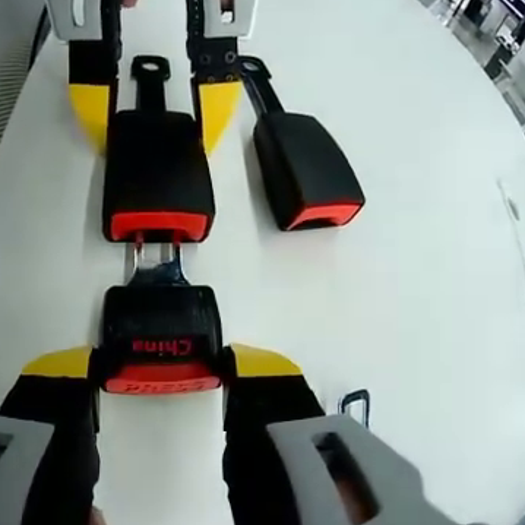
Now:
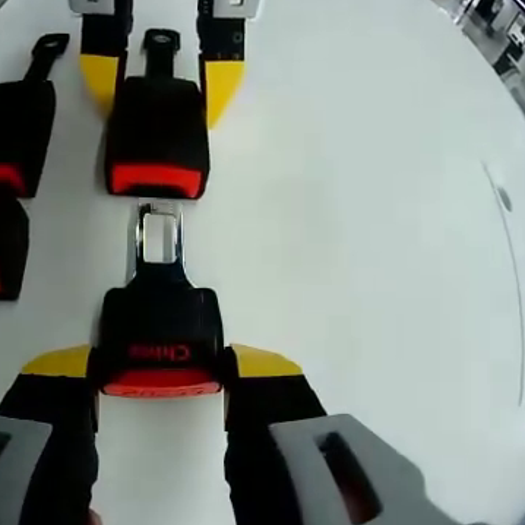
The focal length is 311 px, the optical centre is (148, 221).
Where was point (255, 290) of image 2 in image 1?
[368, 306]
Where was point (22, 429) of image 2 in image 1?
on the gripper
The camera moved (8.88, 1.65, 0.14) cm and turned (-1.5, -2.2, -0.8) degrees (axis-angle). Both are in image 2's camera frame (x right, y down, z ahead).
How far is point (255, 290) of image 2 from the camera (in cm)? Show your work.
Same point in image 1: (368, 306)
Lens distortion: too large to triangulate
Depth ≈ 14.7 cm
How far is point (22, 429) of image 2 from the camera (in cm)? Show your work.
Same point in image 1: it moves with the camera, so can't triangulate
Depth ≈ 5.6 cm
